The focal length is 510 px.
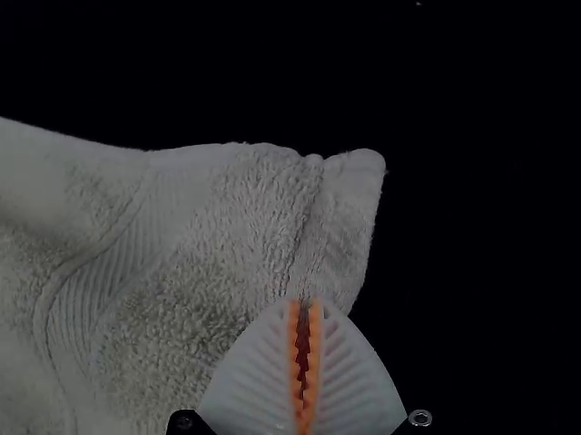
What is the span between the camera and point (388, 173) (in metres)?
0.183
